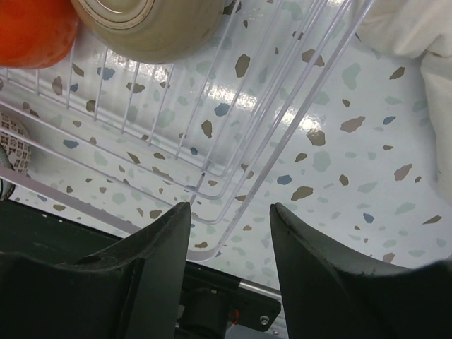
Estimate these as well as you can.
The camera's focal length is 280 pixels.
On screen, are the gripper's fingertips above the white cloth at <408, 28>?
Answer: no
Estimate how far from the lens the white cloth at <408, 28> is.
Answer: 17.1 cm
